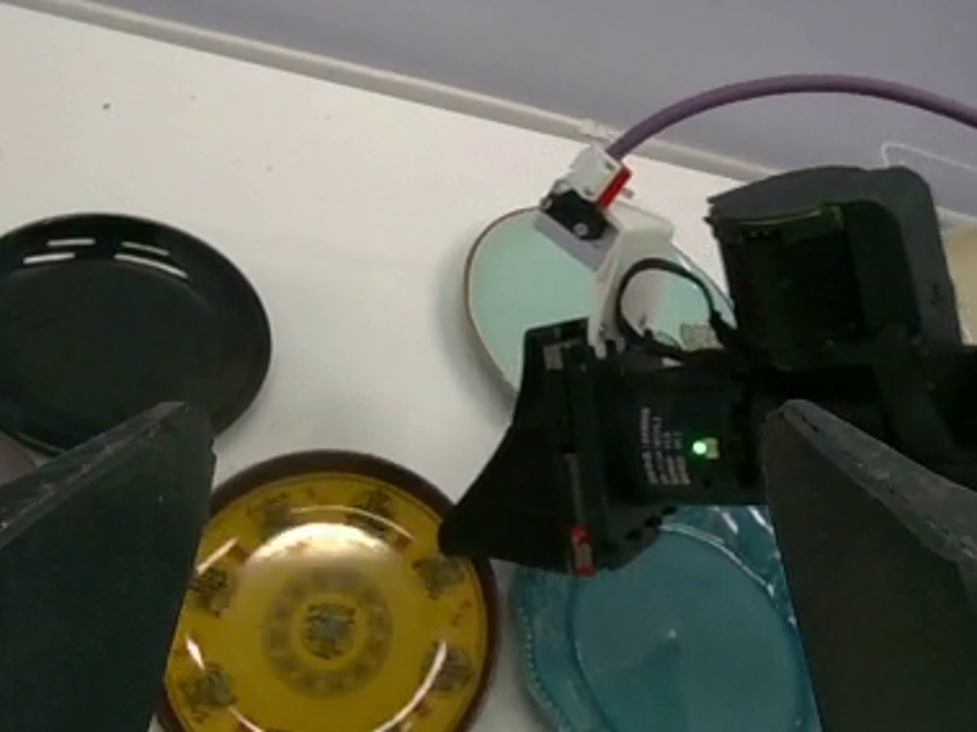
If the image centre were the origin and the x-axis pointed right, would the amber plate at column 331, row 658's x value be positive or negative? negative
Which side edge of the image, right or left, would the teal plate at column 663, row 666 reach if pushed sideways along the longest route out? left
